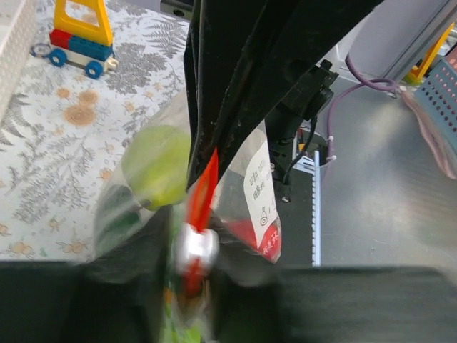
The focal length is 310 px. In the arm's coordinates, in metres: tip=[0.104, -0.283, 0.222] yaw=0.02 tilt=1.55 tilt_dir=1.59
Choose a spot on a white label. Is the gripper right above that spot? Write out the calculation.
White label: at (259, 187)
Where the gripper would land: (185, 213)
Offset right in the image ~ 0.053 m
Offset up in the image ~ 0.042 m
Image right, in the arm's axes = (cos(yaw), sin(yaw)) = (cos(0.02), sin(0.02)) = (1.000, 0.020)
Image up, in the arm's axes = (-sin(yaw), cos(yaw)) = (-0.020, 1.000)
Move = offset right * image right + offset up * image up = 0.053 * (1.000, 0.020) + 0.042 * (-0.020, 1.000) = (0.052, 0.043) m
New position = tip + move = (0.104, -0.283) + (0.052, 0.043) = (0.156, -0.240) m
Distance to move = sqrt(0.052**2 + 0.043**2) = 0.067 m
Lined up (within 0.02 m)? 0.067 >= 0.02, so no
